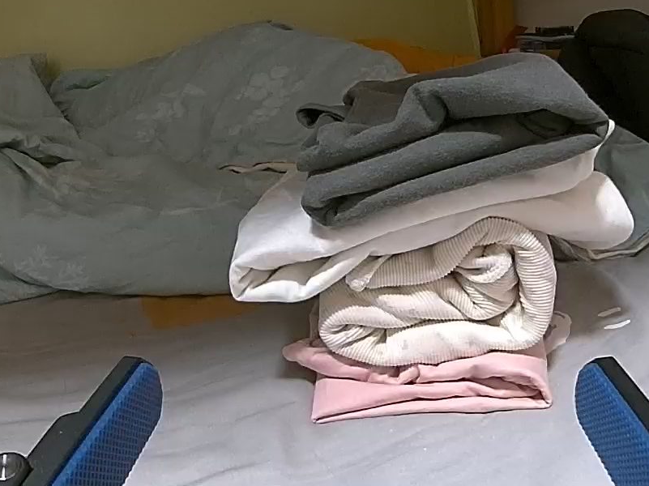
1. For someone facing the lens head-on, which arm, left or right, would have to reach across their body to touch the pale grey garment at (625,157)?
Right
2. Suppose the white cloth at (476,292) moved straight down the image without any sideways drift. Would it end up in the left half of the frame?
No
